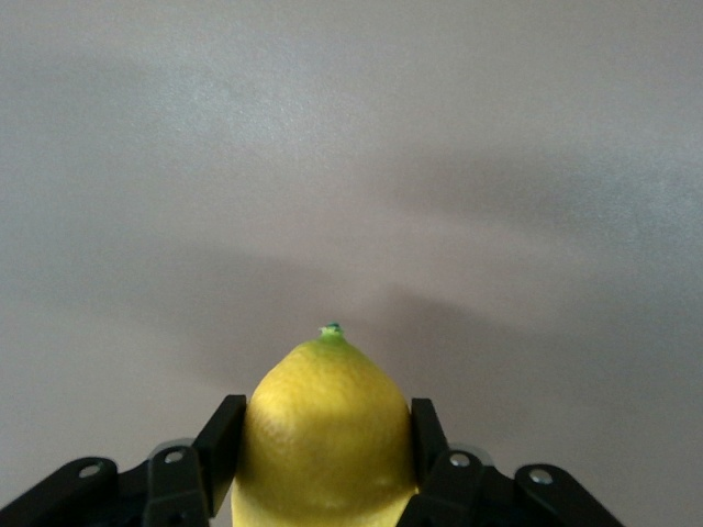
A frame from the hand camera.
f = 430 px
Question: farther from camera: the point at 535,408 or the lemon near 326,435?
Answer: the point at 535,408

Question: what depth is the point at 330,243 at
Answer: 0.234 meters

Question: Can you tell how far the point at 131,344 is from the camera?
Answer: 0.266 meters

